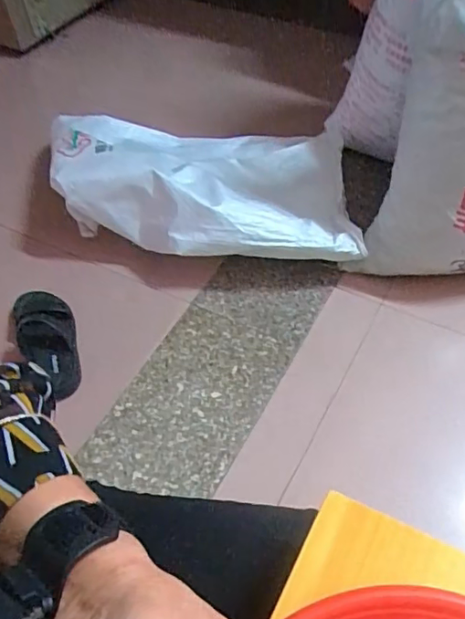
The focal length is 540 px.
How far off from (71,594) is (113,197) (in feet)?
2.900

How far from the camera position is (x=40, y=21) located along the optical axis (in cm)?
150.3

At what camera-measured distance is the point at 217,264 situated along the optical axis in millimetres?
1147

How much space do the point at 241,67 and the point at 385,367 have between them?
102.1 cm

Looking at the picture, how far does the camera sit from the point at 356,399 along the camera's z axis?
3.146 ft

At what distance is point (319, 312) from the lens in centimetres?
107.3

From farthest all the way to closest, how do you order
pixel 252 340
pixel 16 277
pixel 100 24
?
1. pixel 100 24
2. pixel 16 277
3. pixel 252 340

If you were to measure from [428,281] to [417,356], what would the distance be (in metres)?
0.180

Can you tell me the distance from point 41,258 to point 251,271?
0.460 metres

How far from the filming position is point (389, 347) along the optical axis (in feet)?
3.380

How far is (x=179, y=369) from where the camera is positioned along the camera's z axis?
996 millimetres

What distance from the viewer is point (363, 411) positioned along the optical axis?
3.103 feet

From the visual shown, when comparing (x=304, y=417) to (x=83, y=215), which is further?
(x=83, y=215)

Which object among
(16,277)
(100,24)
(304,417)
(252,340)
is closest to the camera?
(304,417)

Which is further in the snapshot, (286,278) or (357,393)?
(286,278)

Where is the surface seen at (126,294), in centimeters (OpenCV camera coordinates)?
(-22.0, -3.0, 114.1)

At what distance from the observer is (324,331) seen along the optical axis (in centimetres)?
104.9

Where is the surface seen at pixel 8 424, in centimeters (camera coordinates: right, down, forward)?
(-12.7, 6.6, 30.9)

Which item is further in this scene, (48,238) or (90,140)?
(48,238)

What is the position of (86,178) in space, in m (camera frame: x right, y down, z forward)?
(-0.275, -0.247, 1.055)

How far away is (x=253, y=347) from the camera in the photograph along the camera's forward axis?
1.033m

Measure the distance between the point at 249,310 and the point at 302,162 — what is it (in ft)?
1.257

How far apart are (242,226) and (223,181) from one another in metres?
0.126
